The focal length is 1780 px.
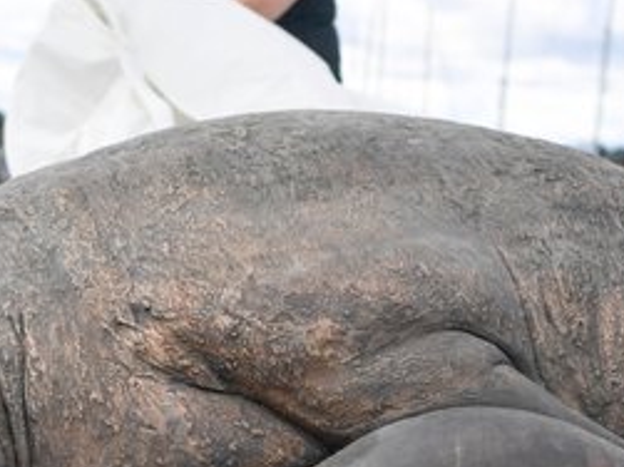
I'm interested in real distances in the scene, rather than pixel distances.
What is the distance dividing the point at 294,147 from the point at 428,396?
73cm

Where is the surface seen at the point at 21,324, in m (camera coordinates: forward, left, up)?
(3.71, 0.60, -0.19)

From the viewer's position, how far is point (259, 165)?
3948mm

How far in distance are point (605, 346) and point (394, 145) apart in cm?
66

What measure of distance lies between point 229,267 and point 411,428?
0.55 metres

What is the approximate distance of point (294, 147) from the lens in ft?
13.1

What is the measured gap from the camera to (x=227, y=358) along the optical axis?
3.66 meters

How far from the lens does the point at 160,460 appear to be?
143 inches

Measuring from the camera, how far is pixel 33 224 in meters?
3.86

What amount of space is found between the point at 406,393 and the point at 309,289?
11.9 inches

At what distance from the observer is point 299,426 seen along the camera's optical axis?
12.0 ft

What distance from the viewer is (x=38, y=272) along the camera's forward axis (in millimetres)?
3775

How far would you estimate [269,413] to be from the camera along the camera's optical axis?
12.1 ft

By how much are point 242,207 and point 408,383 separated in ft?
1.85

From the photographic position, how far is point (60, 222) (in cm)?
385

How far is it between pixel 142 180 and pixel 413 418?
0.86 metres

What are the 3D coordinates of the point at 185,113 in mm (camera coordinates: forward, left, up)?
(6716, 473, 450)

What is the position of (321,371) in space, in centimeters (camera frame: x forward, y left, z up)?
(362, -2, -28)
